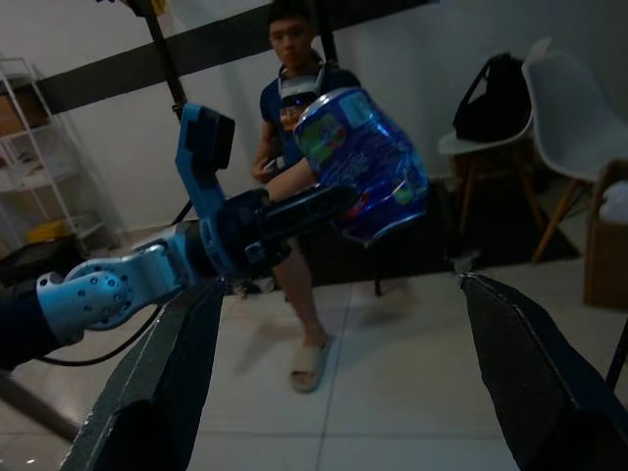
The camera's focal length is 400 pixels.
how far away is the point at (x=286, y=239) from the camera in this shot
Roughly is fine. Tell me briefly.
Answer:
Approximately 291mm.
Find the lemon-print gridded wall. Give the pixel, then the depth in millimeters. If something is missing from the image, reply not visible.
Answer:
not visible
